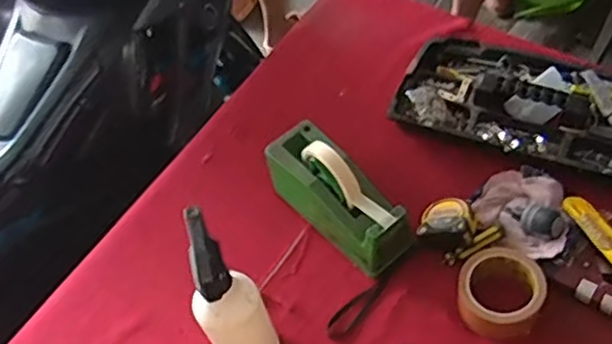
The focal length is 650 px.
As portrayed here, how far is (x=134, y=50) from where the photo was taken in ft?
4.097

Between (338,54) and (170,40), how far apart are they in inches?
14.37

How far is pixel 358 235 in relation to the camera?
79.1 centimetres

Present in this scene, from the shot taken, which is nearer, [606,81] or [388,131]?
[606,81]

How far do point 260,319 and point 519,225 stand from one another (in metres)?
0.356

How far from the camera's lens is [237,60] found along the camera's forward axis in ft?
5.450

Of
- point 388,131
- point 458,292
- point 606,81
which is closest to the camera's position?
point 458,292

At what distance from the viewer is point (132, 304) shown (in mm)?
870

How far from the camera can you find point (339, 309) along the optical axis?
2.640 feet

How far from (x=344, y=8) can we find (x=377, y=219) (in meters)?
0.445

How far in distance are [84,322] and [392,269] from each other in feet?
1.354

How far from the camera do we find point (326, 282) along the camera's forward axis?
82.8cm

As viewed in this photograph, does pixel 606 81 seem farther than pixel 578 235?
Yes

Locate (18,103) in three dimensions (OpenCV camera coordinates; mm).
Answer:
(-526, -120, 1279)

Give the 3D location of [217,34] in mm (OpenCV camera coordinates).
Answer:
(-176, -276, 1403)

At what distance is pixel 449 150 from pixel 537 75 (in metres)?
0.168

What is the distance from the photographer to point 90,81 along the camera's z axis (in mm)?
1255

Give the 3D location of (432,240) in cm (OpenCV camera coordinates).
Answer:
(16.2, 8.8, 81.6)

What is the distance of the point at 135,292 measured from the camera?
0.879m

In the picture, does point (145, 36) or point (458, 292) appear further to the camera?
point (145, 36)

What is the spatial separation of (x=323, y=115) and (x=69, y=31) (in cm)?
56.3

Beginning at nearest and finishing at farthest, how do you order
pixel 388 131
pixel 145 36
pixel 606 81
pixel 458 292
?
pixel 458 292 < pixel 606 81 < pixel 388 131 < pixel 145 36

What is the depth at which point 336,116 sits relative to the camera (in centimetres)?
102.5
